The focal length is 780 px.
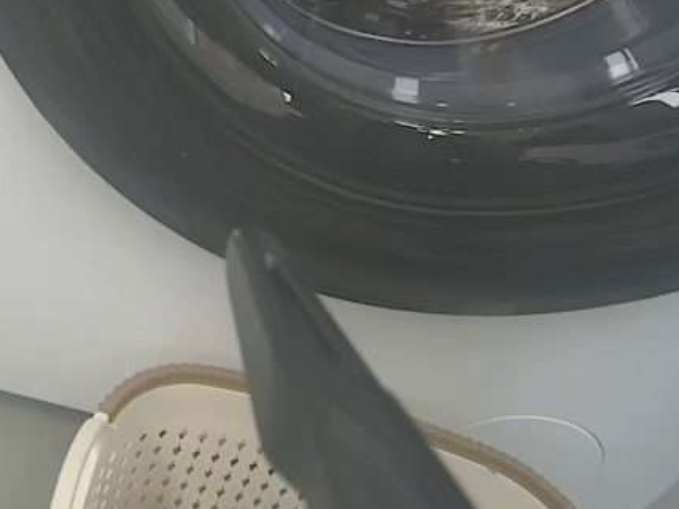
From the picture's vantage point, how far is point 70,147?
1.160 ft

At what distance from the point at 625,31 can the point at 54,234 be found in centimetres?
30.5

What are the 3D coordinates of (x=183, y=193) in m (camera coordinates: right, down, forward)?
(-0.072, -0.027, 0.375)

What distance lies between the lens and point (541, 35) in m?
0.41

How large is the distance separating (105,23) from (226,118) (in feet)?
0.24

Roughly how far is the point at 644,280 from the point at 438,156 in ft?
0.36

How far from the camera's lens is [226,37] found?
350 millimetres

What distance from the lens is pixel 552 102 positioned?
16.37 inches

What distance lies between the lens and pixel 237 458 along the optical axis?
1.618 ft

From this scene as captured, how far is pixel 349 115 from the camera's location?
1.256 ft

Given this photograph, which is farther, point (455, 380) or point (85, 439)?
point (455, 380)

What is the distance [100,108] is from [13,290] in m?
0.17

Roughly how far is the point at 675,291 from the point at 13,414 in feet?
1.30

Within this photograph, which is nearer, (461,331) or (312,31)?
(312,31)

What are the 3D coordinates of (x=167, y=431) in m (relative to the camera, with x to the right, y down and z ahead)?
(-0.098, 0.104, 0.468)

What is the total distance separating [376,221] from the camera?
0.40m

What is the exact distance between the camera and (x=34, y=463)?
513 millimetres

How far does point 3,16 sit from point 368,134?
17.8 cm

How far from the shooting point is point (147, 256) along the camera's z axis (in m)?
0.45

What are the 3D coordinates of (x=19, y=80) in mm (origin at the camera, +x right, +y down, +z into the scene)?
(-140, -75, 328)
